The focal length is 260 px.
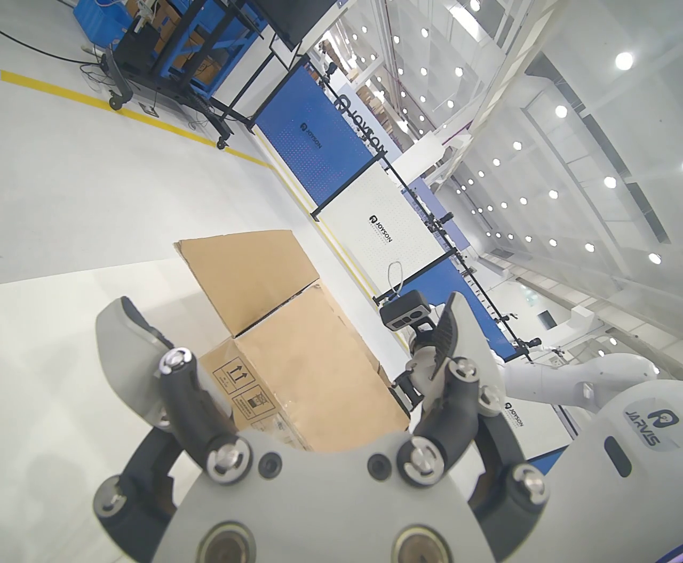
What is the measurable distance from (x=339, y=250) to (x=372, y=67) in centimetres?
549.8

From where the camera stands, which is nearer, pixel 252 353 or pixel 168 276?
pixel 252 353

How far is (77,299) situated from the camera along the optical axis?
0.31m

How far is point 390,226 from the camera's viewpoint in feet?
9.86

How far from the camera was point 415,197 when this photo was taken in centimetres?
298.0

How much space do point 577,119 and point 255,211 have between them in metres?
5.35

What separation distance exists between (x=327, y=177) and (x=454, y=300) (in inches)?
129.19

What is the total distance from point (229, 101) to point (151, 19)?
1.33 meters

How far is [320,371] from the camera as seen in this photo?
361 mm

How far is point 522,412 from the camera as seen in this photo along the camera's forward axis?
2.96 meters

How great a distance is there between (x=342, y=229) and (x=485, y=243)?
554.2 cm

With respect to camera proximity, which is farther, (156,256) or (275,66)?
(275,66)

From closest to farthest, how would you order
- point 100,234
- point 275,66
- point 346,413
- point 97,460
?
point 97,460 → point 346,413 → point 100,234 → point 275,66

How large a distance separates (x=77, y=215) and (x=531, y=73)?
253.79 inches

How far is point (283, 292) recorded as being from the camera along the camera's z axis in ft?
1.28

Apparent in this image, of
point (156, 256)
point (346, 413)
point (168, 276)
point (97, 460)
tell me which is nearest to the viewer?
point (97, 460)

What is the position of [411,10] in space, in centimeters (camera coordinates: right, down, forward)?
(167.2, -544.7, 463.4)

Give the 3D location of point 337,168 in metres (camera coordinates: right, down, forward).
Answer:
(0.132, -1.413, 3.040)

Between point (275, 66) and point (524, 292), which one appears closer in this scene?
point (275, 66)

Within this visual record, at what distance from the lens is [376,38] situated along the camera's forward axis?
548.5 centimetres

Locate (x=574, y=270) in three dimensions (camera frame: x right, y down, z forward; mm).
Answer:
(5949, -377, 5800)

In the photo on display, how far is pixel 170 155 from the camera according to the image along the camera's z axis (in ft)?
5.53

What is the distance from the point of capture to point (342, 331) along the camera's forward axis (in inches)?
19.28
